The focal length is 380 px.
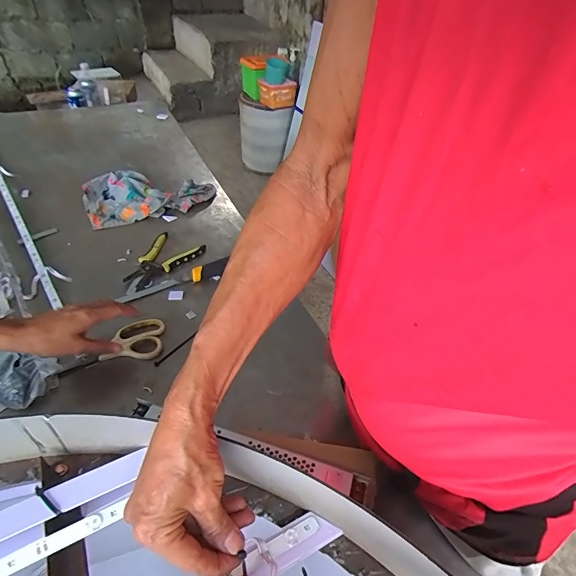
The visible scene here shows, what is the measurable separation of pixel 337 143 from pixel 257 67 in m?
2.470

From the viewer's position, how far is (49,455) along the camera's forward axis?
1.301ft

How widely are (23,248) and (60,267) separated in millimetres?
125

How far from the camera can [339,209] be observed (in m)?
0.365

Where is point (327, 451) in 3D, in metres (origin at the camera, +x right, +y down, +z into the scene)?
(0.049, 0.201, 0.471)

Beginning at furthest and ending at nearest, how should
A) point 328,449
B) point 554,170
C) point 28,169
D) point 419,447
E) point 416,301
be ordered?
point 28,169 > point 328,449 > point 419,447 > point 416,301 > point 554,170

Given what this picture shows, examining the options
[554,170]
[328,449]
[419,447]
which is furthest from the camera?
[328,449]

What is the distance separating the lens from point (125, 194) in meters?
0.909

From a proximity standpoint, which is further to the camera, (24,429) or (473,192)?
(24,429)

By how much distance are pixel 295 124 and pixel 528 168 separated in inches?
100.39

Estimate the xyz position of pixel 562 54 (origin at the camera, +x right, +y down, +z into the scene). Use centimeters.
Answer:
(9.7, -8.2, 13.6)

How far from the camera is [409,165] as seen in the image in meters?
0.225

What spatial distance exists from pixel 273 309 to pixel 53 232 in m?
0.690

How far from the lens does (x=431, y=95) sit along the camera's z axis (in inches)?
7.82

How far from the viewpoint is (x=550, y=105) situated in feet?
0.473

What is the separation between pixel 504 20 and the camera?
0.504 ft

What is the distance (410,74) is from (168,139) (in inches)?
44.87

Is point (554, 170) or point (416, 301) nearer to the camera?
point (554, 170)

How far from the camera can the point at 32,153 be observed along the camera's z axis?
3.519 feet

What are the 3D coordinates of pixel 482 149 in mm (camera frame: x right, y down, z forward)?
(90, -64, 178)

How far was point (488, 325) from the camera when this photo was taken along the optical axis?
0.210m

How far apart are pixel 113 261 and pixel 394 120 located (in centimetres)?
66.3

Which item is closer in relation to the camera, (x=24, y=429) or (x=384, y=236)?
(x=384, y=236)
